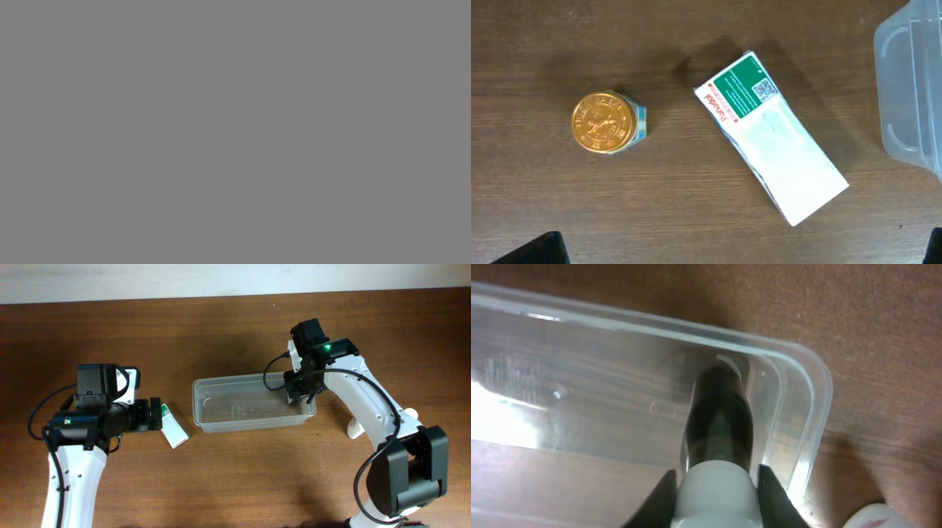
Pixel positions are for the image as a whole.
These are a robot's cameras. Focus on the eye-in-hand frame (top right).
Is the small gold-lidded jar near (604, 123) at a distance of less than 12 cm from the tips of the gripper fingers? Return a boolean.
false
